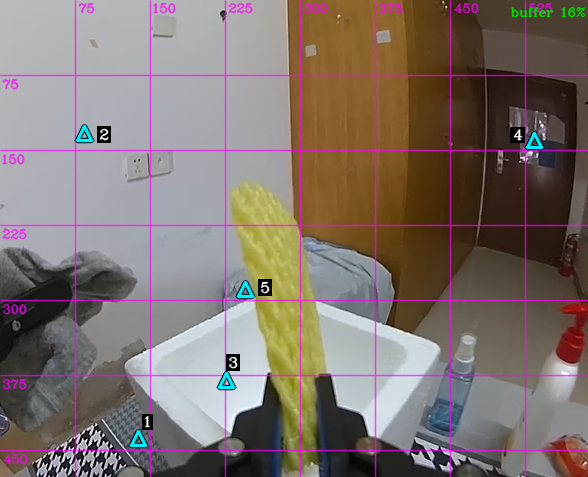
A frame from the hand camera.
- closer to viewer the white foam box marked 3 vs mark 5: the white foam box marked 3
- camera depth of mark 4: 2703mm
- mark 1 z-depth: 313mm
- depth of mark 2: 840mm
